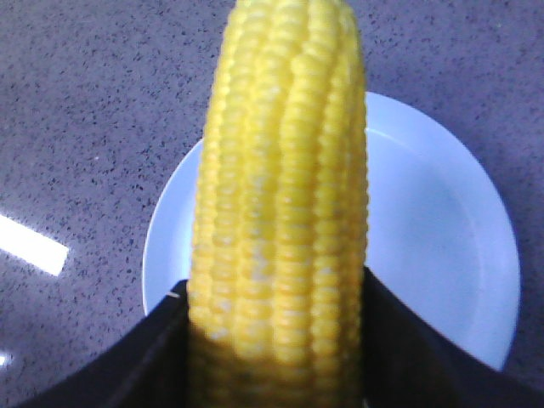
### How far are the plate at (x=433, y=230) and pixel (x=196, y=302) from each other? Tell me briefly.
Straight line: 15.5cm.

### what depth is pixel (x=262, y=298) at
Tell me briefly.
Roughly 8.5cm.

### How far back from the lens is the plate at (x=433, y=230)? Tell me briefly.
Approximately 21.1cm.

